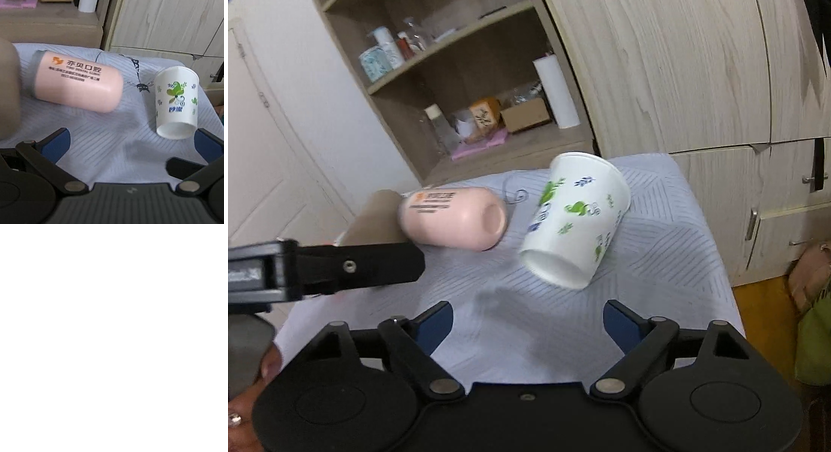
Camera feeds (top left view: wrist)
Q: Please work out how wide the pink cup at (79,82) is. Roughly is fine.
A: 6 cm.
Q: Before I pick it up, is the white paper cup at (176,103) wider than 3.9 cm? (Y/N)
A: Y.
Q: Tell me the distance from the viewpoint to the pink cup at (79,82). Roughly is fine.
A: 21 cm.
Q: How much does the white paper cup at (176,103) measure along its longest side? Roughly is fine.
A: 10 cm.
